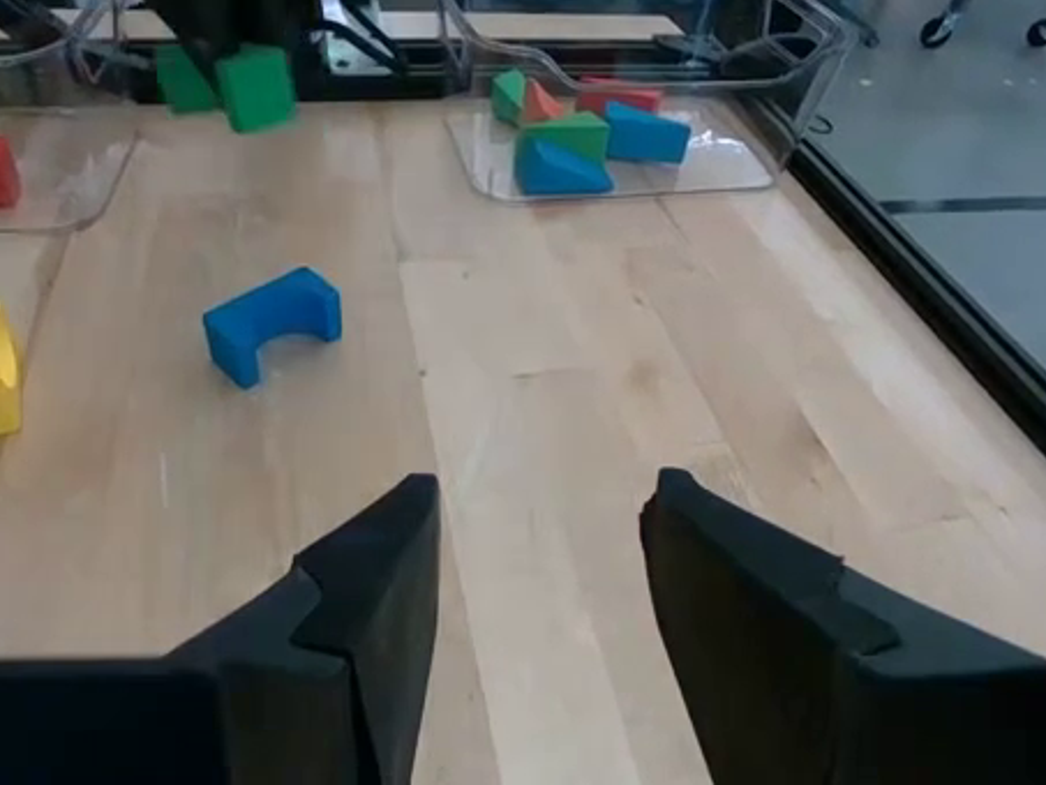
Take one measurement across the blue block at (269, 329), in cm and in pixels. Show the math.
Real size ≈ 6.6 cm
Opposite edges: (214, 357), (337, 295)
Size in pixels = √((337 − 214)² + (357 − 295)²) = 138 px
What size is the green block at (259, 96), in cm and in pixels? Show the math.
Real size ≈ 3.6 cm
Opposite edges: (247, 45), (267, 125)
Size in pixels = √((267 − 247)² + (125 − 45)²) = 82 px
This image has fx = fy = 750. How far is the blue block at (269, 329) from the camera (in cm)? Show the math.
Depth = focal length × real size / size in pixels = 750 × 6.6 / 138 = 35.9 cm
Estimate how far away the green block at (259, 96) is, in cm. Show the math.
Depth = focal length × real size / size in pixels = 750 × 3.6 / 82 = 32.9 cm
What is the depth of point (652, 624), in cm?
28.9
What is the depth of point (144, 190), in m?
0.473
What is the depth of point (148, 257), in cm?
42.6
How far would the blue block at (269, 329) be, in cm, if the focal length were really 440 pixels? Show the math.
Depth = focal length × real size / size in pixels = 440 × 6.6 / 138 = 21.0 cm
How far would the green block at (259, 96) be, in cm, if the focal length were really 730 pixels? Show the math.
Depth = focal length × real size / size in pixels = 730 × 3.6 / 82 = 32.0 cm
